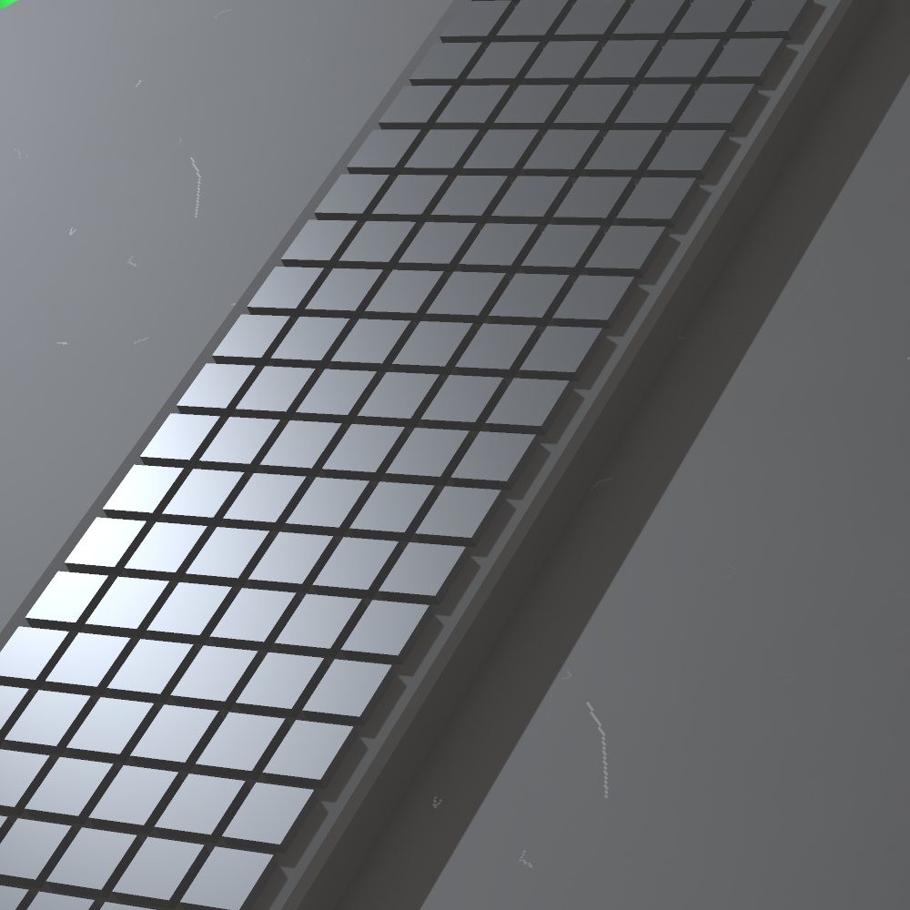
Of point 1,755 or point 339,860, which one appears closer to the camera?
point 339,860

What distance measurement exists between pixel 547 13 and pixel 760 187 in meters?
0.108

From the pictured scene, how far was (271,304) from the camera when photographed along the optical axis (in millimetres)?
944

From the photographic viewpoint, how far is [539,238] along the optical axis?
0.922 meters

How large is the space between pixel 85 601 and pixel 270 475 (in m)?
0.055

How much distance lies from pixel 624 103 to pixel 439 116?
5.4 centimetres

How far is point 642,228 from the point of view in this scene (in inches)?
35.78

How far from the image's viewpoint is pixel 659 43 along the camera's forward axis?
38.25 inches

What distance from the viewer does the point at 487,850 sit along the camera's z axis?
0.786 meters

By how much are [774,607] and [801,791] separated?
0.059 m

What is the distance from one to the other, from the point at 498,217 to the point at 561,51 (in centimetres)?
7.0

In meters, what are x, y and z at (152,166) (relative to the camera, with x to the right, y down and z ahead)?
(-0.088, -0.084, 1.053)

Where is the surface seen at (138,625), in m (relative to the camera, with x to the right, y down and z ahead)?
(-0.075, 0.041, 0.863)

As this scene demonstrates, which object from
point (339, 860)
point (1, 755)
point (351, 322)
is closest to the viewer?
point (339, 860)

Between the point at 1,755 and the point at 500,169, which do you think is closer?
the point at 1,755

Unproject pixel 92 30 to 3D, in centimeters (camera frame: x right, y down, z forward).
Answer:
(-11.3, -13.2, 112.7)

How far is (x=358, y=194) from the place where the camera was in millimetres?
969

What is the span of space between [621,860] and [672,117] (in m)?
0.246

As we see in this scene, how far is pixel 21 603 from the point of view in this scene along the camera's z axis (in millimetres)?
892

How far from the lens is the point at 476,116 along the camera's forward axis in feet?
3.202

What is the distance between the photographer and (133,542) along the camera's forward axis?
889mm

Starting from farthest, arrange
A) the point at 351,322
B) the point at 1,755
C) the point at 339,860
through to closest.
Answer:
the point at 351,322 → the point at 1,755 → the point at 339,860
